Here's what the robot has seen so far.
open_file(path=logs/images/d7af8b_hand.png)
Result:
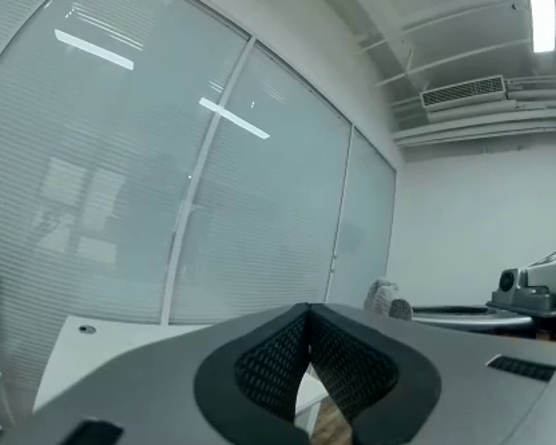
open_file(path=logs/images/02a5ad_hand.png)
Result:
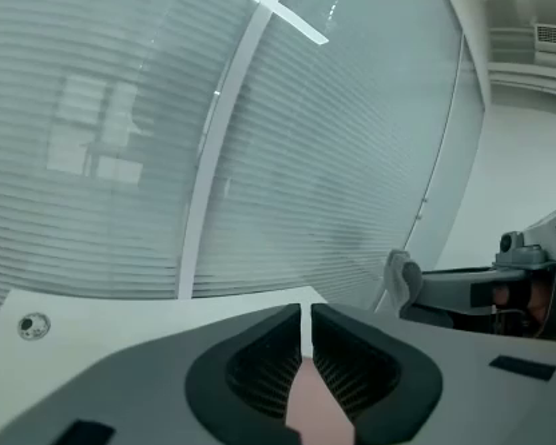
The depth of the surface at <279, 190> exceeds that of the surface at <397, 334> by 0.43 m.
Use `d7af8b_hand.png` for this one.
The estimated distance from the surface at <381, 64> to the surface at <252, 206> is 2.34 m.
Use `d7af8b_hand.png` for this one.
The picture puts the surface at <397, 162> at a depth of 2.17 m.
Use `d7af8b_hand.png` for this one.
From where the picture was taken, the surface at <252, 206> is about 1.05 m away.
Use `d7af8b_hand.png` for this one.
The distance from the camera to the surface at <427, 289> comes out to 1.73 m.
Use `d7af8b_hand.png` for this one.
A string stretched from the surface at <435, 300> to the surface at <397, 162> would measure 1.67 m.
